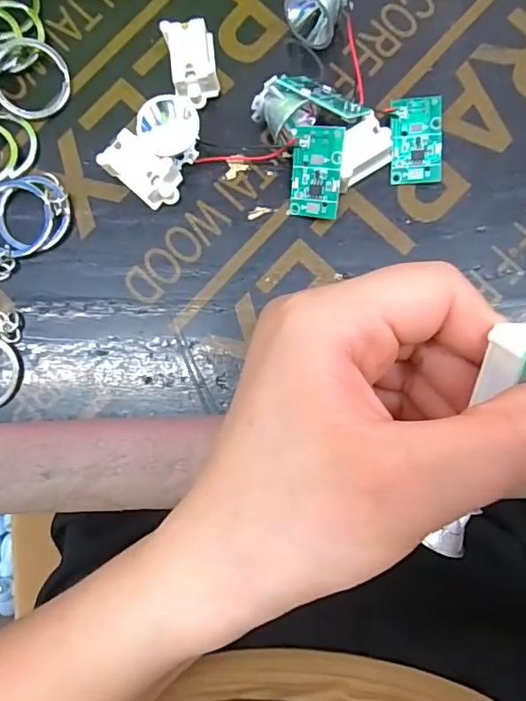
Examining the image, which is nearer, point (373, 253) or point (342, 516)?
point (342, 516)

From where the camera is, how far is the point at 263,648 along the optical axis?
0.754 feet

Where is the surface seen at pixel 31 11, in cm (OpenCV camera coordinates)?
(-9.4, -13.8, 20.3)

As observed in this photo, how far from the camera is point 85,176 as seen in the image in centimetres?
20.0

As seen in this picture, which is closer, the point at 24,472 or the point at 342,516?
the point at 342,516

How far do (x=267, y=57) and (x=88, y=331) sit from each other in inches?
5.27

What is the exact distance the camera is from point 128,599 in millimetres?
143

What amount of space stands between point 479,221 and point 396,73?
7.0 cm

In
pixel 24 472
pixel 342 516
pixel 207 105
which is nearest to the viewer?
pixel 342 516

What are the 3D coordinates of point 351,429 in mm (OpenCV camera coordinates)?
(21, 18, 117)

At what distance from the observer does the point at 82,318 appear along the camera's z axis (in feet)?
0.640

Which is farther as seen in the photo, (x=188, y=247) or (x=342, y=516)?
(x=188, y=247)

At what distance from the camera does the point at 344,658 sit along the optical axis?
233mm

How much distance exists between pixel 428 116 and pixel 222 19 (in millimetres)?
93

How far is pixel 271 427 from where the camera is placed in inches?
4.93

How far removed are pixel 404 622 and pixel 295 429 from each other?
6.53 inches

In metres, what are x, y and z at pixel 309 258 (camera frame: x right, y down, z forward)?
(0.018, -0.037, 0.199)

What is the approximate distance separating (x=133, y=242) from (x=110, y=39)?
8.6cm

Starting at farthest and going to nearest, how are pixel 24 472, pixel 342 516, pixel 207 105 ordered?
1. pixel 207 105
2. pixel 24 472
3. pixel 342 516

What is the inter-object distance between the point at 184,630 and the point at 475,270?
0.533 ft

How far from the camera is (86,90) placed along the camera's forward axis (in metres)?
0.204

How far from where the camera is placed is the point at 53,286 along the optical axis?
0.647ft

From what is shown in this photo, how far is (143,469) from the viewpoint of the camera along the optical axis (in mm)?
182
